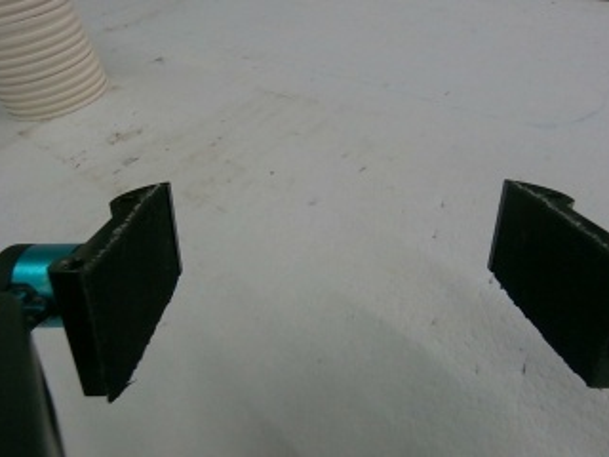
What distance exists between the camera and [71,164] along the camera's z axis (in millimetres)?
230

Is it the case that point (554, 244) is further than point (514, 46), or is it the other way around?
point (514, 46)

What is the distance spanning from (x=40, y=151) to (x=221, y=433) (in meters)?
0.21

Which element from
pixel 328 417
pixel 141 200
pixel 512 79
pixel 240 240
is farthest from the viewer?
pixel 512 79

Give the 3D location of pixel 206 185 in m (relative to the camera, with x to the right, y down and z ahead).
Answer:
(-0.048, -0.021, 0.203)

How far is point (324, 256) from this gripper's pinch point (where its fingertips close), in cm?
5.1

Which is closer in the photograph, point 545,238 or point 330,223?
point 545,238

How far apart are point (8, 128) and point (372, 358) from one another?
28.1cm

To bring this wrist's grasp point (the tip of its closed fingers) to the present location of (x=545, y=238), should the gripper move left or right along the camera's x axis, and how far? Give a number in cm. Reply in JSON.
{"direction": "right", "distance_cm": 4.2}

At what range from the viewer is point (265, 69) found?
29.4cm

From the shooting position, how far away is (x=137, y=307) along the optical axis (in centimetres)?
8.5

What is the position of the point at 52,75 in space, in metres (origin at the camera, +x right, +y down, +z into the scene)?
(-0.162, -0.098, 0.262)

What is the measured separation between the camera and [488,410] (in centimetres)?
11.6

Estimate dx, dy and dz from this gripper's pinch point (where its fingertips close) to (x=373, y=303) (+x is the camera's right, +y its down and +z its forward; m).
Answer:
(0.016, 0.020, 0.032)

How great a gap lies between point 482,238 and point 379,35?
0.22 metres

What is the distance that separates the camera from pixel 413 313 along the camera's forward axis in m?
0.14

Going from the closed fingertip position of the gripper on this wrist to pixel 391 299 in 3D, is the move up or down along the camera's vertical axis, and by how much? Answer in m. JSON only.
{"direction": "down", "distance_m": 0.019}

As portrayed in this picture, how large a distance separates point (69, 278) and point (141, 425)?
0.247 feet

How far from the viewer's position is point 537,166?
0.19 m

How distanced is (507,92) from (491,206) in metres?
0.10

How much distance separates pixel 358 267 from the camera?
15.7 cm

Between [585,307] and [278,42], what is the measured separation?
31.1 cm

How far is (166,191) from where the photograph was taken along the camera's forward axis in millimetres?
104

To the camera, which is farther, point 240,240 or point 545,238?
point 240,240

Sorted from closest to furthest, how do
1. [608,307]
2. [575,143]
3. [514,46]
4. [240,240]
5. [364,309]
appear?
[608,307] < [364,309] < [240,240] < [575,143] < [514,46]

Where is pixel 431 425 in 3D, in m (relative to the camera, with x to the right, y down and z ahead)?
(0.035, 0.055, 0.114)

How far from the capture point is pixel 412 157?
0.20 m
